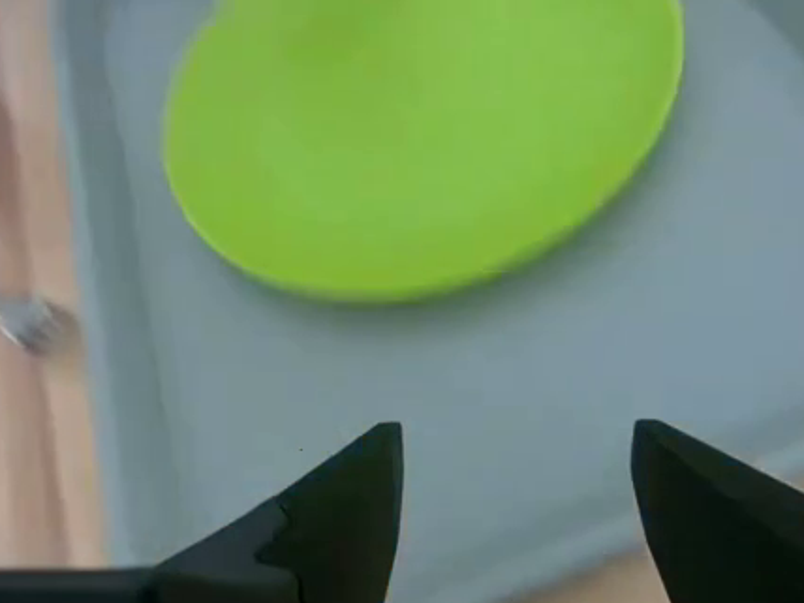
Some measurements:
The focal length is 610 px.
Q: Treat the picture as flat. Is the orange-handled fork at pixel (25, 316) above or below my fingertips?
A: above
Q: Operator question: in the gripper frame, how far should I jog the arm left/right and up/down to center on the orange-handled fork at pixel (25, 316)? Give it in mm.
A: left: 221, down: 36
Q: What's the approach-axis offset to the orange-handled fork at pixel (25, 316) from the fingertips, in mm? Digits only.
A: 183
